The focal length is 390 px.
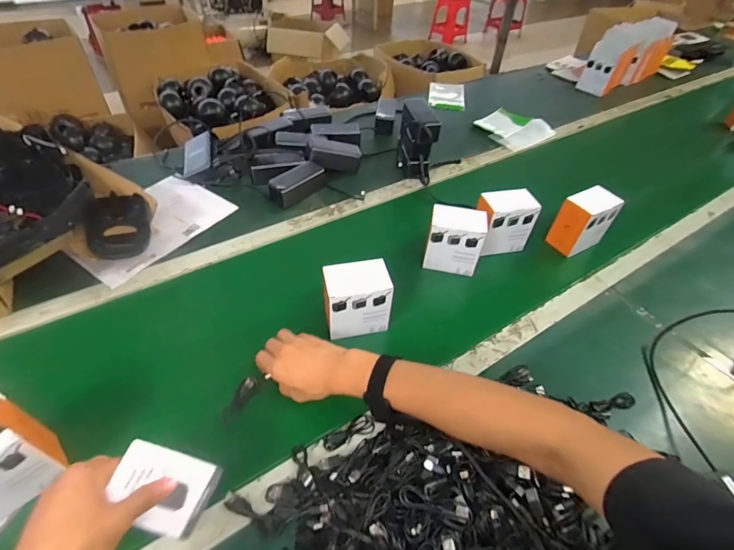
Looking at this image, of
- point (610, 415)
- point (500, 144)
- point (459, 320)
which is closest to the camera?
point (610, 415)

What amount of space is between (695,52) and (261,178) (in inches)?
78.88

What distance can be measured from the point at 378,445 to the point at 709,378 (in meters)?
0.538

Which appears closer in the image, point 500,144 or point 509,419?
point 509,419

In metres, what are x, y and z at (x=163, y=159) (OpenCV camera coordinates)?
(-0.494, -0.280, 0.918)

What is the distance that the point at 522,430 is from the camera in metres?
0.371

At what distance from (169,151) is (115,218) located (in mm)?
323

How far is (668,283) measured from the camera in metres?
0.741

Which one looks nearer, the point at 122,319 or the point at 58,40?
the point at 122,319

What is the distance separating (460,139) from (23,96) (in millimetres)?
1992

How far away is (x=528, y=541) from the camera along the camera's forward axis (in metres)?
0.411

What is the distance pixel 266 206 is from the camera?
831 mm

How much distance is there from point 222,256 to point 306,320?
9.13 inches

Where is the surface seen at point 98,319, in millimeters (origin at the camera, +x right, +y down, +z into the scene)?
(-481, 80, 682)

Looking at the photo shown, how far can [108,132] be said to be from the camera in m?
1.694

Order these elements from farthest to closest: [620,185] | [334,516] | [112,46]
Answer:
[112,46] → [620,185] → [334,516]

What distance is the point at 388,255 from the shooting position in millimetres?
862

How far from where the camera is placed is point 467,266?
736 mm

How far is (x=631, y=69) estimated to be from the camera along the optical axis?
4.722 feet

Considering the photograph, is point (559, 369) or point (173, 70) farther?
point (173, 70)

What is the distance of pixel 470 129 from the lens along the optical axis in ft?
3.637

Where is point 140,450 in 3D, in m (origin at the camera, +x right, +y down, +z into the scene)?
(-0.224, 0.173, 0.380)

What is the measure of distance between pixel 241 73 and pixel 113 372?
69.21 inches
